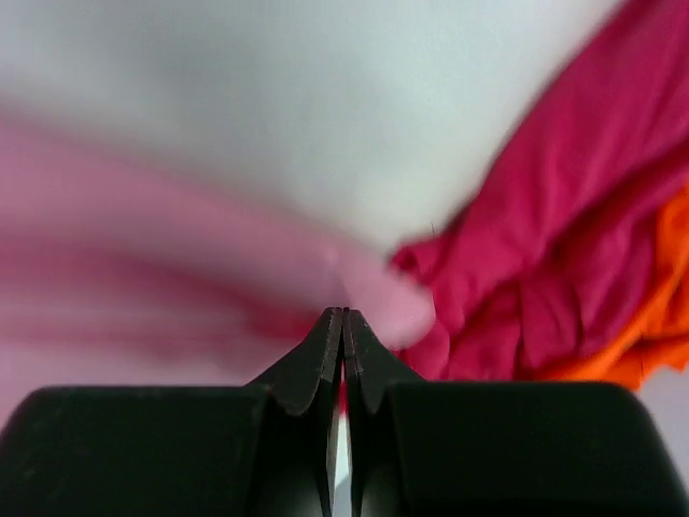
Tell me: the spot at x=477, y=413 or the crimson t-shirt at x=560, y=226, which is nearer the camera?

spot at x=477, y=413

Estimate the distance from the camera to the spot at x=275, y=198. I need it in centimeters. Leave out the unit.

13.2

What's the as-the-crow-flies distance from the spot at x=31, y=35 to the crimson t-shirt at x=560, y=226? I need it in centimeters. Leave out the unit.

20.4

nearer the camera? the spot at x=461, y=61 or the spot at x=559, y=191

spot at x=461, y=61

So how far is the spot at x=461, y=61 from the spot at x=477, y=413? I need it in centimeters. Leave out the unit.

13.2

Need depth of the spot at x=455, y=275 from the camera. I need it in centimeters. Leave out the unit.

20.4

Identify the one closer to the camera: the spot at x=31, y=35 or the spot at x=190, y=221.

spot at x=31, y=35

